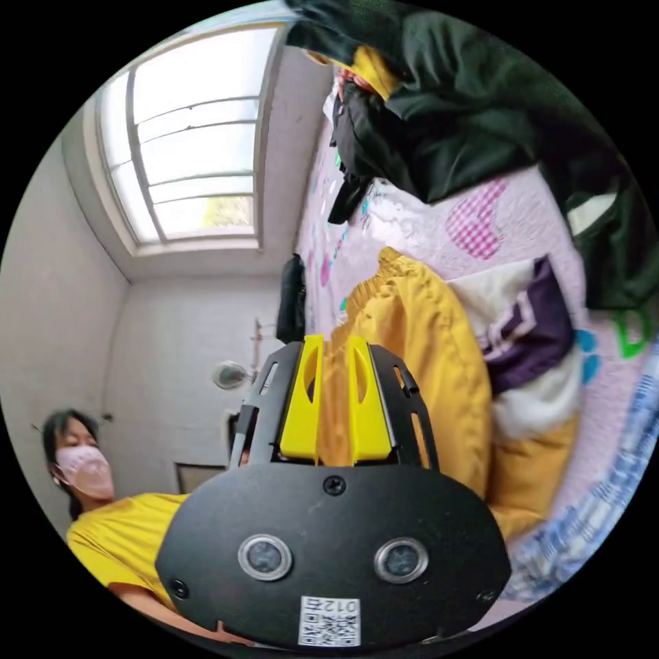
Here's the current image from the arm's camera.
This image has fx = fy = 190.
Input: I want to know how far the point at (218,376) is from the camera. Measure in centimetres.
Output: 115.6 centimetres
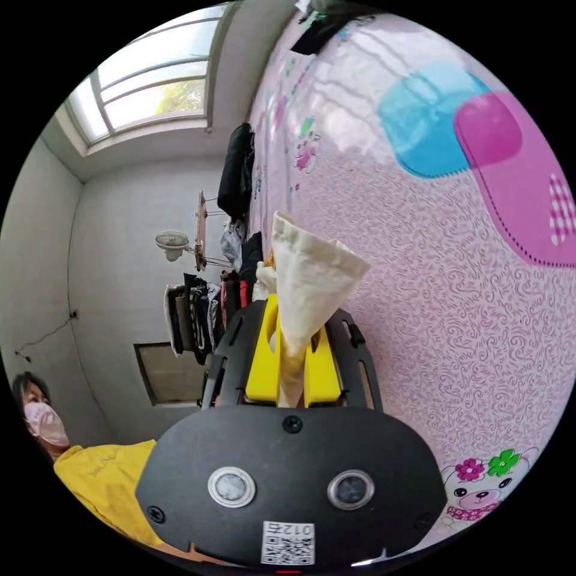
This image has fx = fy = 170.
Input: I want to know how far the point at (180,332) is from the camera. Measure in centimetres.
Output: 83.1 centimetres
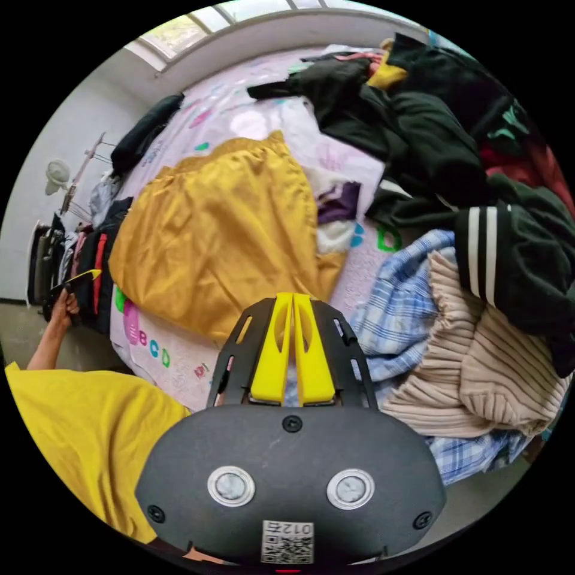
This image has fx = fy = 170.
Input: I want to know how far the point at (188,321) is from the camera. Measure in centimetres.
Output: 25.1 centimetres
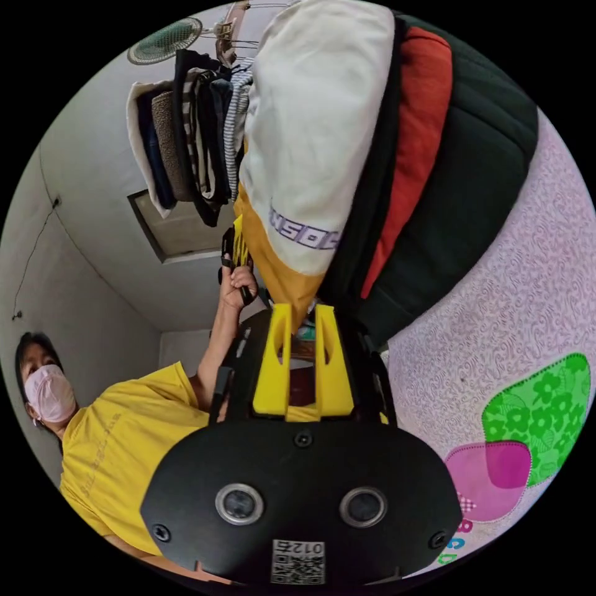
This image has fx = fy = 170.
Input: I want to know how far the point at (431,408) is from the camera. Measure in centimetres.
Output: 14.1 centimetres
